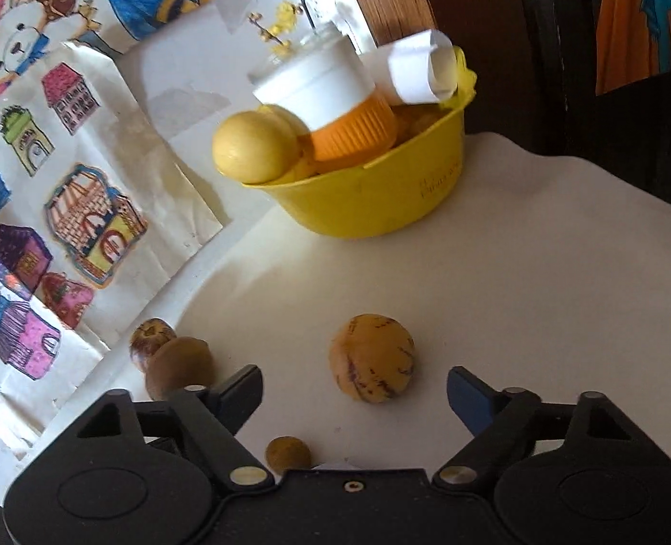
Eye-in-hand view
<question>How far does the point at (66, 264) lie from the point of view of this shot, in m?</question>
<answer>0.263 meters</answer>
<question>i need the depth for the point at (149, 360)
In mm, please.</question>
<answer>274 millimeters</answer>
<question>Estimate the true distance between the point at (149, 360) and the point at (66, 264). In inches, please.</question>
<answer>4.8 inches</answer>
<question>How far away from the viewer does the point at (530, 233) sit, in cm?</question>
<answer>23.6 centimeters</answer>
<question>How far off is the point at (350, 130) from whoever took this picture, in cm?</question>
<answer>23.8 centimeters</answer>
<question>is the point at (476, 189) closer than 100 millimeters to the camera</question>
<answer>nope</answer>
